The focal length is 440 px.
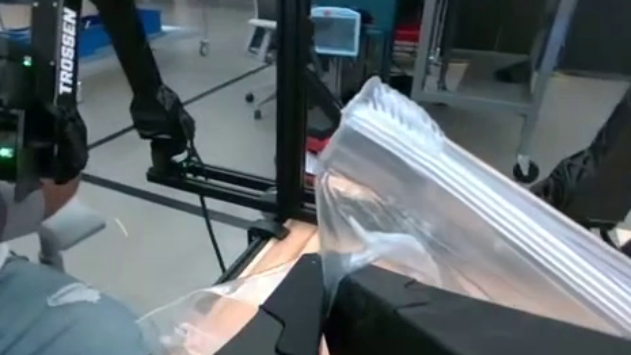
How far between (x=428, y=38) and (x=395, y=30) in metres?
0.209

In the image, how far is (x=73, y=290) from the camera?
683mm

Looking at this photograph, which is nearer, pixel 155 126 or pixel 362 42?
pixel 155 126

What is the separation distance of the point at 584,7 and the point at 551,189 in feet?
13.915

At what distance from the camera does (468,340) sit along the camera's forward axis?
49mm

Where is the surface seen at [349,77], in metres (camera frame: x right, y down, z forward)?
(0.196, -0.592, 2.678)

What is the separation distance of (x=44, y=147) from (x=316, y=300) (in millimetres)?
474

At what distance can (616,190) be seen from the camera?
46.8 centimetres

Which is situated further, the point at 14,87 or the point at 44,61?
the point at 44,61

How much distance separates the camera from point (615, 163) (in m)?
0.450

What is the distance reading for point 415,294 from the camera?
70 millimetres

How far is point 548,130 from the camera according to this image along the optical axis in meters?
3.069

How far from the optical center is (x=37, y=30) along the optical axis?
1.519 feet

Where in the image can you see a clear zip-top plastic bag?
(478,293)

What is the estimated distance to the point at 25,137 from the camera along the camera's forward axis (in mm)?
417

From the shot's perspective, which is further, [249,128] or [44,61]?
[249,128]

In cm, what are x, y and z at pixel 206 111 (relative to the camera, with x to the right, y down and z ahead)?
(-78.6, -47.3, 313.8)

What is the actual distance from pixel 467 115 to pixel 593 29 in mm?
1741
